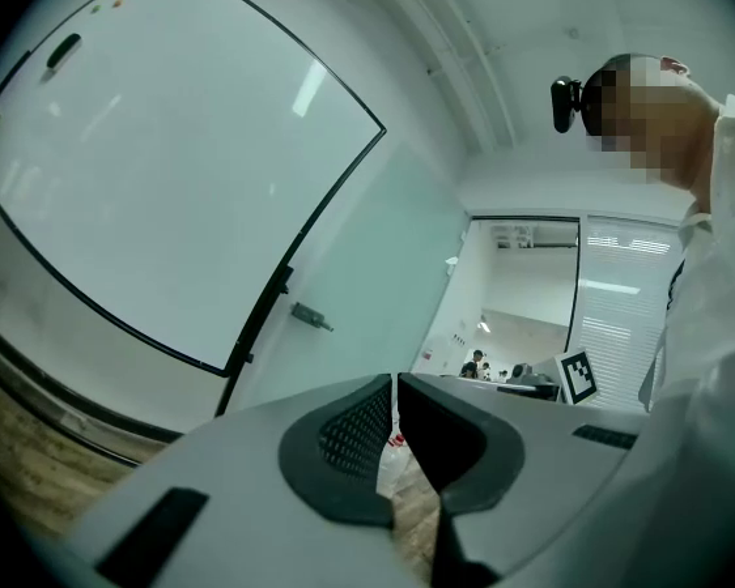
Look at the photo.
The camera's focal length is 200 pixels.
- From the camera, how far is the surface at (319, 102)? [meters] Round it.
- 0.46 m
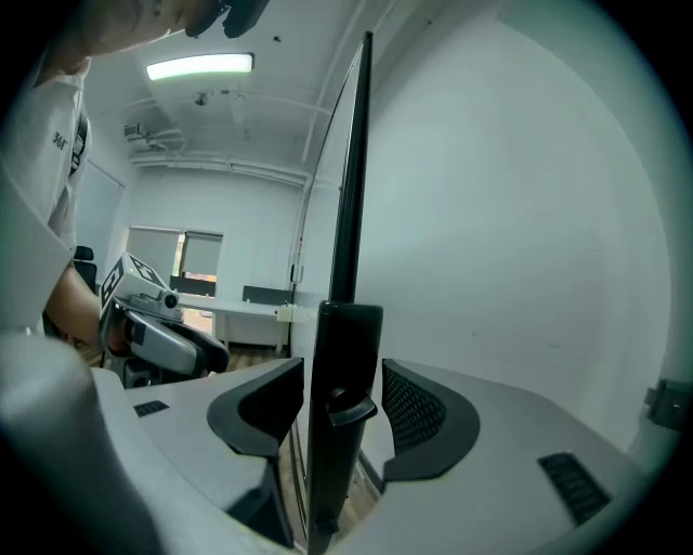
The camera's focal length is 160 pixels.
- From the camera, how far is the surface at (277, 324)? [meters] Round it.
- 2.56 m
